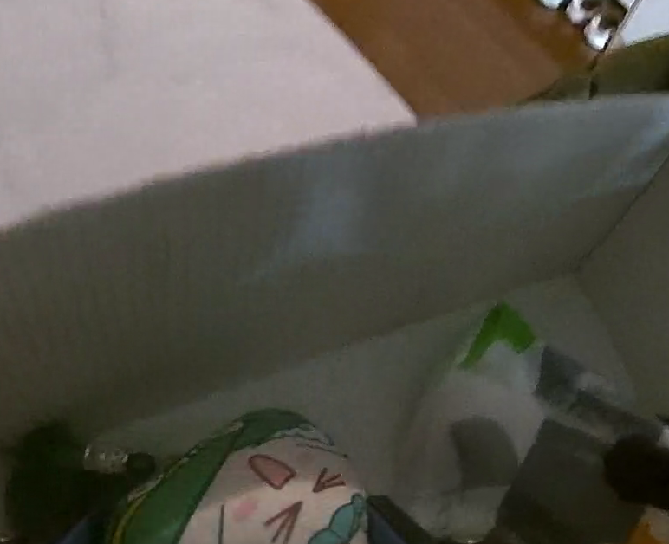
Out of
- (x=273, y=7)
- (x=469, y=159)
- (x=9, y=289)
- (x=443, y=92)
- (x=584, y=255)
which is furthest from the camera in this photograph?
(x=443, y=92)

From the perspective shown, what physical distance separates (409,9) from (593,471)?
1.702 meters

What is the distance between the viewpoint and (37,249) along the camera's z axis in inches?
4.39

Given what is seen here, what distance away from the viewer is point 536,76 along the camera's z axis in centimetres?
164.4

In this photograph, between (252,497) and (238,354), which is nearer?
(252,497)

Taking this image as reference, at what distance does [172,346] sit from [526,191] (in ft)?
0.360

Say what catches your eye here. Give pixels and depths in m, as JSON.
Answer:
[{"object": "packet", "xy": [494, 407], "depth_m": 0.181}, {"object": "round white-and-green plush toy", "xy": [276, 527], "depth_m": 0.122}, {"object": "grey cardboard box", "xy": [216, 254], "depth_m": 0.141}]

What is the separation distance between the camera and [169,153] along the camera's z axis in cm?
25.9

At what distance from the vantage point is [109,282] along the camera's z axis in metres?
0.131

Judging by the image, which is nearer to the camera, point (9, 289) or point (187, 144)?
point (9, 289)

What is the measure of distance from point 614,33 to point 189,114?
1.831m

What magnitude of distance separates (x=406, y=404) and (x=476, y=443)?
3.9 centimetres

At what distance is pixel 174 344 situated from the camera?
16.4 centimetres

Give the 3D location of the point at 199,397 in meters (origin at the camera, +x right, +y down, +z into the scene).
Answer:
(-0.043, 0.040, 0.200)

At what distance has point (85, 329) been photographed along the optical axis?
140mm

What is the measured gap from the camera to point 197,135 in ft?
0.878

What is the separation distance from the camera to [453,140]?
0.148m

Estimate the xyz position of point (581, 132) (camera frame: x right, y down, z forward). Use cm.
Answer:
(6.9, -4.0, 16.9)
